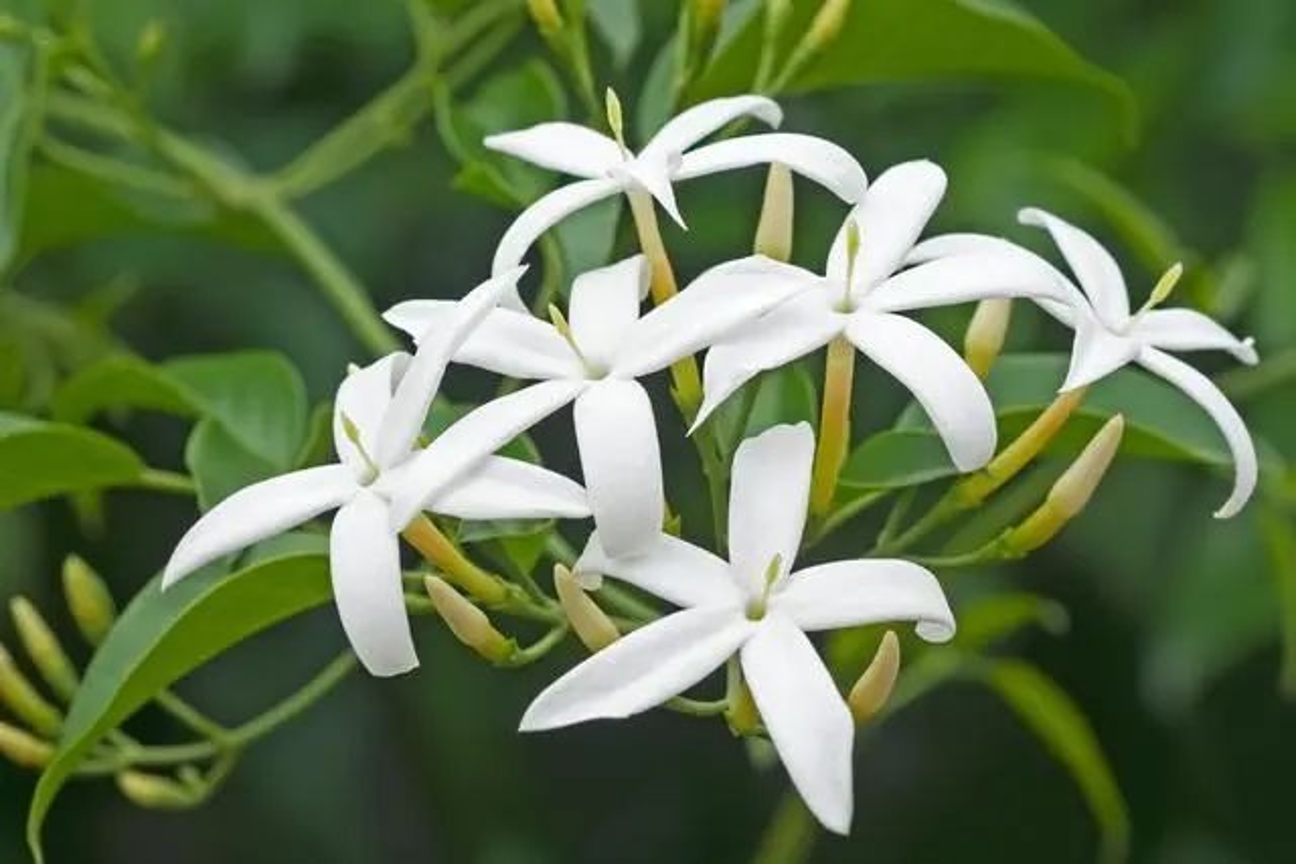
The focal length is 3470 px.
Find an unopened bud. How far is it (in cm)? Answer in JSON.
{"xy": [43, 648], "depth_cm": 32.3}
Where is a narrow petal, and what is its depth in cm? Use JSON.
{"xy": [640, 668], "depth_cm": 26.4}
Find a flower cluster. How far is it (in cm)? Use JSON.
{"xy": [626, 427], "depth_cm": 26.8}
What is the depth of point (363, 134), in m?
0.388
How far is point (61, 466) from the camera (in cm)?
31.2
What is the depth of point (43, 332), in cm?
39.3
